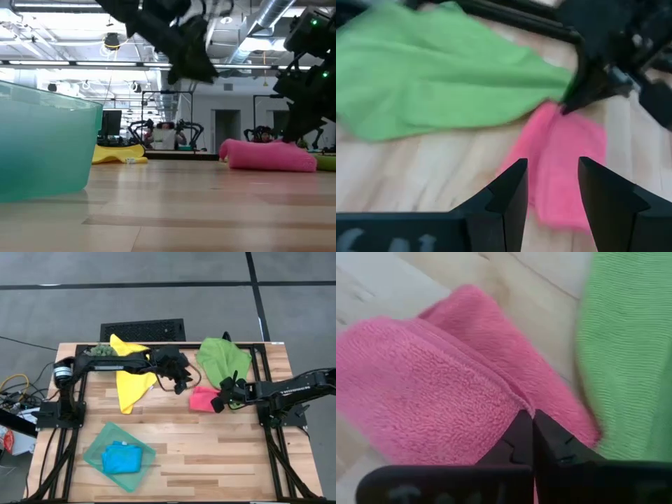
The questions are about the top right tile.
fingertips—the pink towel at x=564, y=161 distance, in millimeters? Write numbers in words. -> one hundred sixty-nine millimetres
